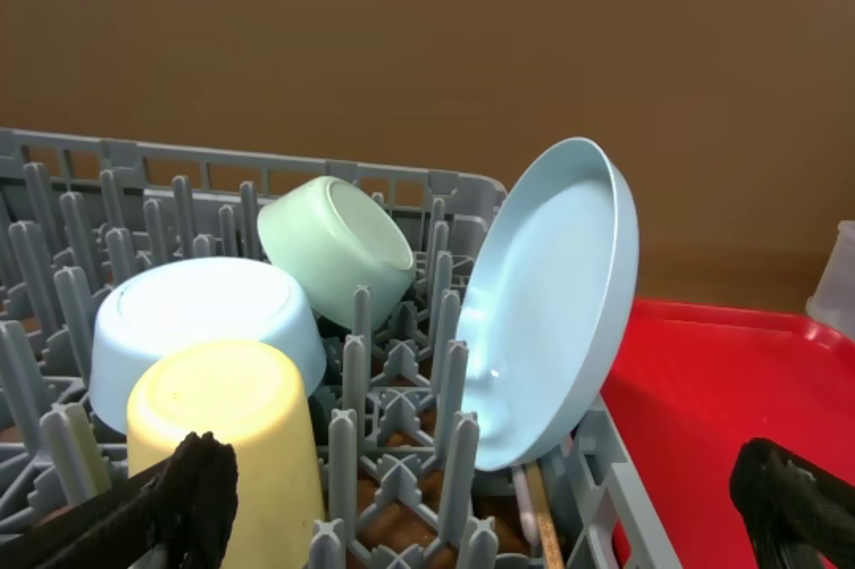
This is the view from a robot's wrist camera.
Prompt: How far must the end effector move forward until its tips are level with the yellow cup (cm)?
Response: 7.7 centimeters

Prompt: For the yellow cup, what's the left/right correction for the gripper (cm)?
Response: 9.3 centimeters left

